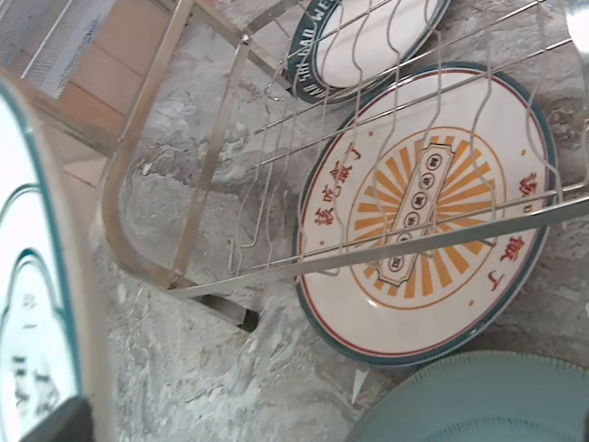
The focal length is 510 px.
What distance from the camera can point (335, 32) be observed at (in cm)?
49.9

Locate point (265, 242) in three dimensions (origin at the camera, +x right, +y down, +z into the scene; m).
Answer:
(-0.025, 0.015, 0.460)

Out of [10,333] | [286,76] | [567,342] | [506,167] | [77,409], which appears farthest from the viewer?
[286,76]

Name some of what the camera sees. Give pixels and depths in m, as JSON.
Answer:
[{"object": "sunburst plate", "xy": [423, 216], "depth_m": 0.337}]

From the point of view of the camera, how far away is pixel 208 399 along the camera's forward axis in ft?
1.41

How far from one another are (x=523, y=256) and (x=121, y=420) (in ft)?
1.28

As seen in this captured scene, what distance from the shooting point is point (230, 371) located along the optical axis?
0.42 meters

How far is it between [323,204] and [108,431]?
0.31 m

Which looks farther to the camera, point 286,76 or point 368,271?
point 286,76

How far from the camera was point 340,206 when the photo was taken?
39.3cm

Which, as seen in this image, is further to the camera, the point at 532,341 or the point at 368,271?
the point at 368,271

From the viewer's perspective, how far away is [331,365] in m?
0.35

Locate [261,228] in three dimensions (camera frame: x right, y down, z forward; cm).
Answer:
(-2.9, 0.3, 47.3)

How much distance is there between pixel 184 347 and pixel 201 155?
22.6 cm

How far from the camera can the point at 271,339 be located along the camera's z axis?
40.6 cm

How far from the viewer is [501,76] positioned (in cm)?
30.8

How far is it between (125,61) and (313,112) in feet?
1.75

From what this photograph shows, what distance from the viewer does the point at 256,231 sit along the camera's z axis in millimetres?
471
